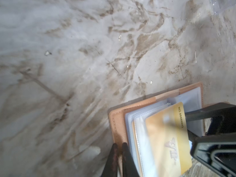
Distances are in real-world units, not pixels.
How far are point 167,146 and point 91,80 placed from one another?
10.6 centimetres

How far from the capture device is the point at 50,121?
0.074 m

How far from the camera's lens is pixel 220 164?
0.077 metres

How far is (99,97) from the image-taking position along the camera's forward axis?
91 mm

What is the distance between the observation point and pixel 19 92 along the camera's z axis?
6.7 cm

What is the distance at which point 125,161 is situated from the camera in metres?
0.069

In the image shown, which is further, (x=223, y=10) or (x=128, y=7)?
(x=223, y=10)

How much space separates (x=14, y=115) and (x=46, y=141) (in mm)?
26

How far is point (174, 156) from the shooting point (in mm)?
112

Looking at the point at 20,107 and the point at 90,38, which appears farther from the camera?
the point at 90,38

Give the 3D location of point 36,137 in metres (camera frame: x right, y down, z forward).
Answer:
(-0.057, 0.032, 0.070)

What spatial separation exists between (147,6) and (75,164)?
6.64 inches

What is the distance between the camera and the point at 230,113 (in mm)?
117

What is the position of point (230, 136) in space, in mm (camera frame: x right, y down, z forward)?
(90, 35, 75)

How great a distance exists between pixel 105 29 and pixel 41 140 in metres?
0.099

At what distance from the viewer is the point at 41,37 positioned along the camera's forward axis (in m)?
0.074

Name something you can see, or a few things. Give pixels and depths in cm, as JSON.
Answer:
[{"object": "marble-look bench", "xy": [71, 61], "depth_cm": 8.2}, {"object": "tan leather-like booklet card holder", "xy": [118, 122], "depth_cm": 9.6}]

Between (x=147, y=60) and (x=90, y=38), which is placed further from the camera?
(x=147, y=60)
